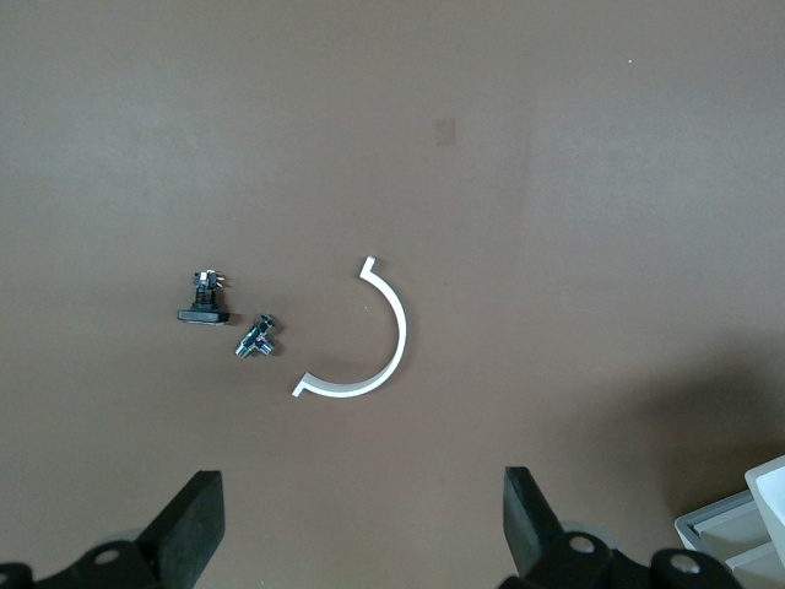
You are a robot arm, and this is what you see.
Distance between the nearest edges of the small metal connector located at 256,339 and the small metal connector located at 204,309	29mm
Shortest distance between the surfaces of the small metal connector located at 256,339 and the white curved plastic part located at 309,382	49mm
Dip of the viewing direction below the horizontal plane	81 degrees
